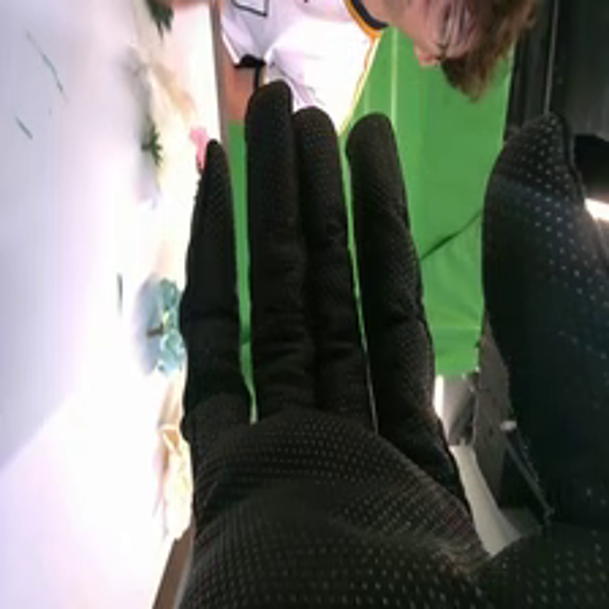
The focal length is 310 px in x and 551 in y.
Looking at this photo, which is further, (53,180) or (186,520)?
(186,520)

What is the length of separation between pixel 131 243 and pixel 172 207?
6.6 centimetres

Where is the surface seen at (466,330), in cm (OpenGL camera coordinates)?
(74.0, -7.4, -142.7)

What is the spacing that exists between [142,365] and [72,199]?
86mm

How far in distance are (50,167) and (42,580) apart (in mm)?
115

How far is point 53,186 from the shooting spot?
0.159 meters

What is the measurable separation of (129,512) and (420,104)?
1285 millimetres

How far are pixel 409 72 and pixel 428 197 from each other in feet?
0.990

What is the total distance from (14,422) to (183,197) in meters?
0.193

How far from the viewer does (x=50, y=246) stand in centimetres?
15.6

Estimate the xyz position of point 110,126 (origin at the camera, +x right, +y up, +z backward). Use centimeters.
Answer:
(-13.3, 6.7, -20.5)

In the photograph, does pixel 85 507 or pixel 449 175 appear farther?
pixel 449 175

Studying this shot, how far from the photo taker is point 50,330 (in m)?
0.155

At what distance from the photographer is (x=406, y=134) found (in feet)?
4.123

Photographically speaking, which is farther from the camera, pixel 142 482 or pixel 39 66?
pixel 142 482

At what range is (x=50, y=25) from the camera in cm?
16.1

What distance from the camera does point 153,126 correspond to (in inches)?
9.93

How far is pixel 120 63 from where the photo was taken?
21.8 centimetres

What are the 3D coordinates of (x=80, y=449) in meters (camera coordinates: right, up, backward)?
(-0.128, -0.047, -0.171)

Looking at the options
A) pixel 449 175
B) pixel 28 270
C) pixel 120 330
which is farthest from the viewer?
pixel 449 175

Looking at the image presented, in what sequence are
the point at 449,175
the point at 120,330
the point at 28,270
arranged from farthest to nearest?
1. the point at 449,175
2. the point at 120,330
3. the point at 28,270

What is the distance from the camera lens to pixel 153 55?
0.869 feet

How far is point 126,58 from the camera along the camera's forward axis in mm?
224
